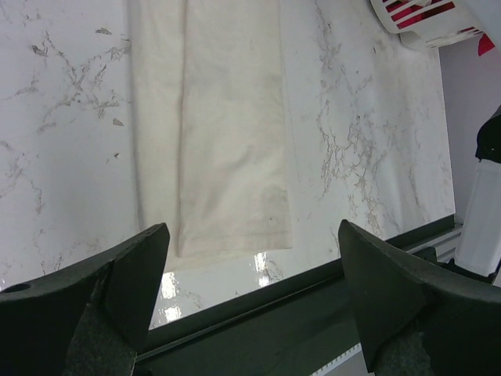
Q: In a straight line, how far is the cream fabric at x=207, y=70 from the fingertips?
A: My estimate: 27.7 centimetres.
